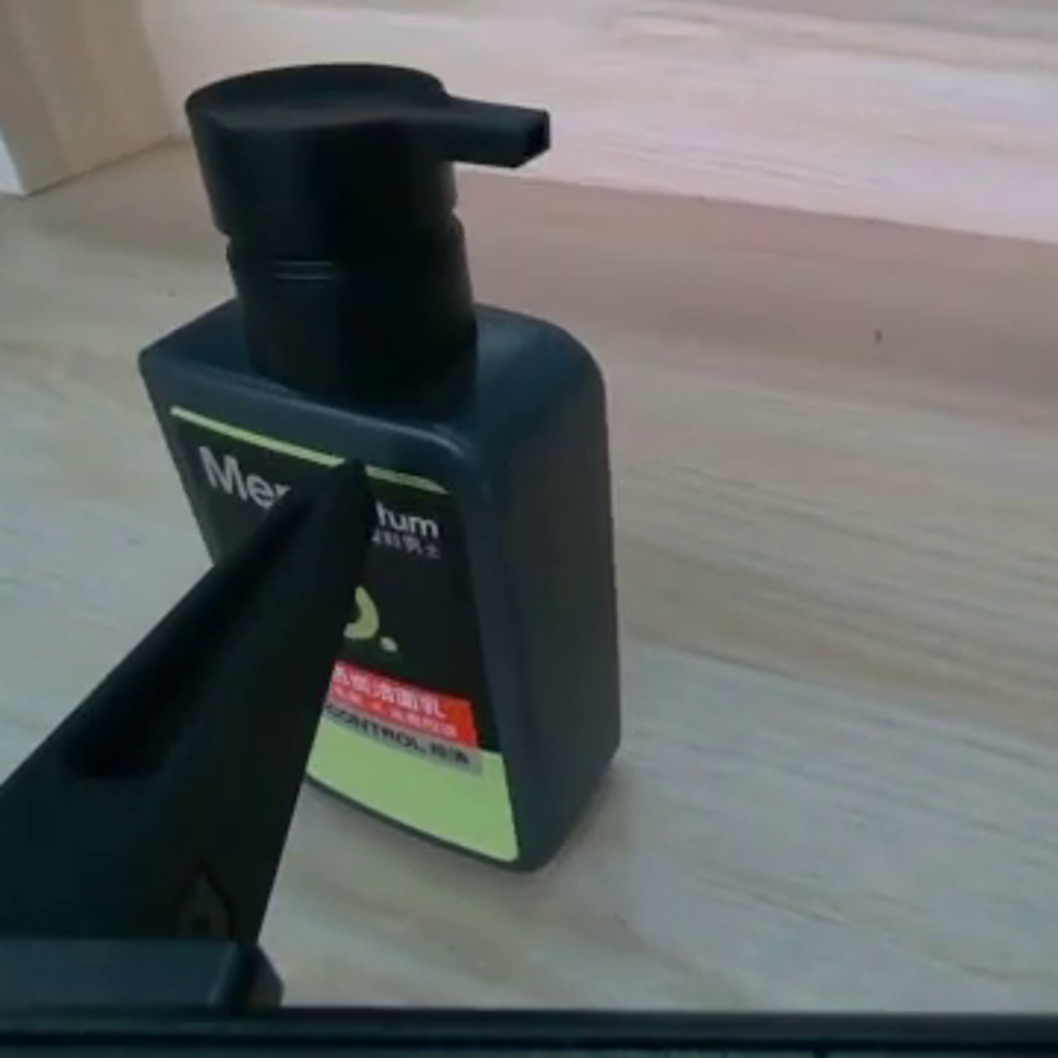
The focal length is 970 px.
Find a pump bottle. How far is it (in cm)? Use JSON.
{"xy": [407, 559], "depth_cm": 14.7}
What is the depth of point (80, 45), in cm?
47.4
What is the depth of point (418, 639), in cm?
15.6
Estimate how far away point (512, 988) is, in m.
0.169
